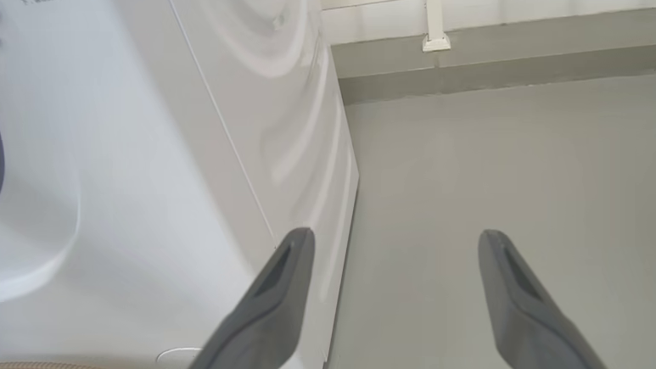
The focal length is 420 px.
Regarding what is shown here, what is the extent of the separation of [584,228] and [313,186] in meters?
0.421

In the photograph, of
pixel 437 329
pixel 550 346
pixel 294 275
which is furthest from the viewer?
pixel 437 329

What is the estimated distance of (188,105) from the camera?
0.288 m

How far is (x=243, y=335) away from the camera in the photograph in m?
0.077

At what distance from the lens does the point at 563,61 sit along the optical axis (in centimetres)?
93.6

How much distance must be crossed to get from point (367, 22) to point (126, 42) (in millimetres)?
1035

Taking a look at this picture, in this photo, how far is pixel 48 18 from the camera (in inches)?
9.49

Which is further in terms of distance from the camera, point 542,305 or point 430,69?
point 430,69

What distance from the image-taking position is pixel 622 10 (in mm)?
1059

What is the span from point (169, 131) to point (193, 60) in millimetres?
55

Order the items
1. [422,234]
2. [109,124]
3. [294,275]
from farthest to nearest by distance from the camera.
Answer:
1. [422,234]
2. [109,124]
3. [294,275]

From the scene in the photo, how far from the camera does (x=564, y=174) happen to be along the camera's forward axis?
703mm

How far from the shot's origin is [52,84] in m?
0.267

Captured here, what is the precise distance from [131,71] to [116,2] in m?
0.036

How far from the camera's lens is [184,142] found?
28.2cm

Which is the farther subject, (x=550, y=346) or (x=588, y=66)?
(x=588, y=66)

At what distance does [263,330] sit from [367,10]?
1.197 metres

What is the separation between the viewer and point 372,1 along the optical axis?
108.3 centimetres

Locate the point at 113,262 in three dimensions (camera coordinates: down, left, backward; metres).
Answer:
(0.065, 0.176, -0.364)

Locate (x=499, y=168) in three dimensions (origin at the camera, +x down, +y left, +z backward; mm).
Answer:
(-32, -325, -764)

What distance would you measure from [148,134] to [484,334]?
17.38 inches

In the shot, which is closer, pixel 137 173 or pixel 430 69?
pixel 137 173

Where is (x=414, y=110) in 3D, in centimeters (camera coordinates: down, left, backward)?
(-18.1, -21.0, -101.2)
